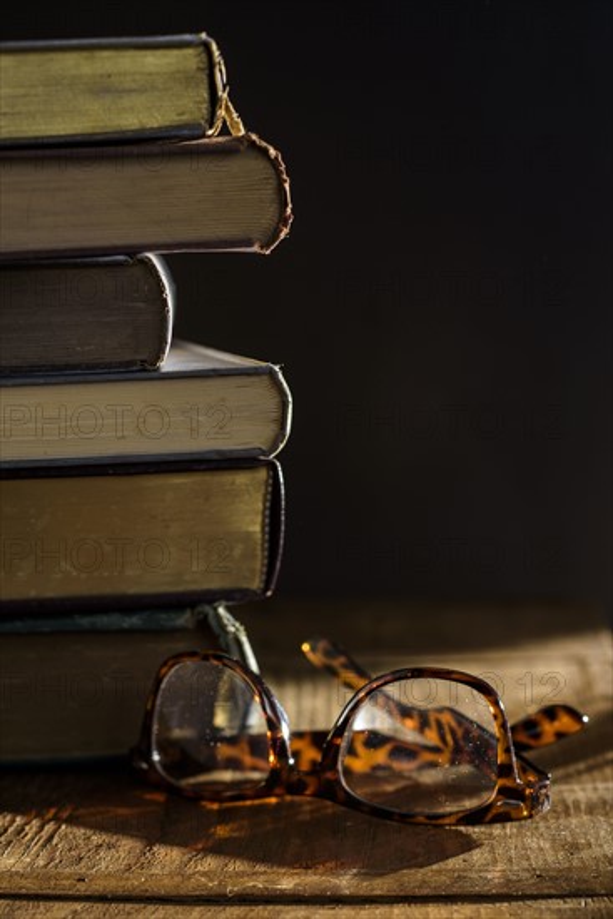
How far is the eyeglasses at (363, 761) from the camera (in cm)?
79.9
